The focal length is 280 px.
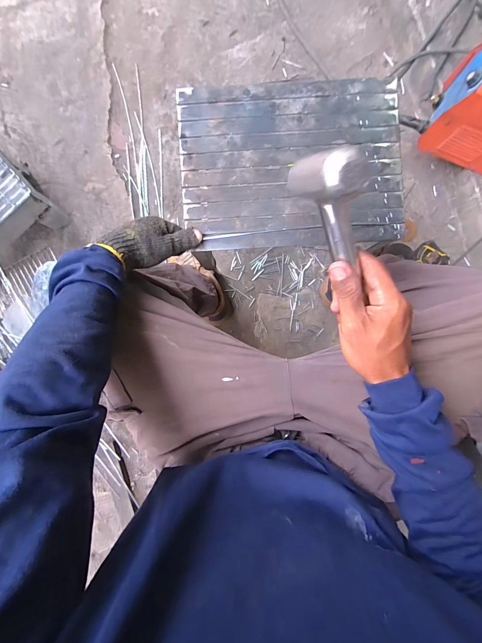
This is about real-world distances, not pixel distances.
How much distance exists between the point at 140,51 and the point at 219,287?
753mm

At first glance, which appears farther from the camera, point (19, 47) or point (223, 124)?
point (19, 47)

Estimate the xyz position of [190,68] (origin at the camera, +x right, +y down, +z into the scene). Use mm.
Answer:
(-148, -745, 829)

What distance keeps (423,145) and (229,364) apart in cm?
75.4

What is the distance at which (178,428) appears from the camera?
15.23 inches

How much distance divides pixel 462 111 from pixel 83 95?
986 millimetres

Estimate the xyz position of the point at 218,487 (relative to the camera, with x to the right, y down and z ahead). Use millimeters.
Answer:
(-23, 174, 294)

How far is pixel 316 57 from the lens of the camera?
2.698 ft

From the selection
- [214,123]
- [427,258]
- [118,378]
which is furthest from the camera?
[427,258]

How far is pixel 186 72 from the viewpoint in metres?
0.831

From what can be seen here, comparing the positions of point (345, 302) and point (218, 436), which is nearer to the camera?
point (345, 302)

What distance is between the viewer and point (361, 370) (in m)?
0.284

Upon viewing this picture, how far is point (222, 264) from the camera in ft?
2.748

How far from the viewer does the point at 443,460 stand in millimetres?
271

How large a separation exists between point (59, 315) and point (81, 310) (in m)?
0.020

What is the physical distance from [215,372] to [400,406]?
0.737ft

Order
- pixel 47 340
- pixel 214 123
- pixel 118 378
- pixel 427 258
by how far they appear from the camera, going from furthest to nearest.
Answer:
pixel 427 258 > pixel 214 123 > pixel 118 378 > pixel 47 340

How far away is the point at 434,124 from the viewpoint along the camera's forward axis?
0.649 m

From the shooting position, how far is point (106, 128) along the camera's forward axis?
0.840 meters

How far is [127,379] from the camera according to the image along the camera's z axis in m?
0.376

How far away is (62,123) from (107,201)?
0.858 ft

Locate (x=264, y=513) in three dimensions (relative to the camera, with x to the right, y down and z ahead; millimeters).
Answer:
(23, 191, 281)

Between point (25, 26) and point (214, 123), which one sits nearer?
point (214, 123)
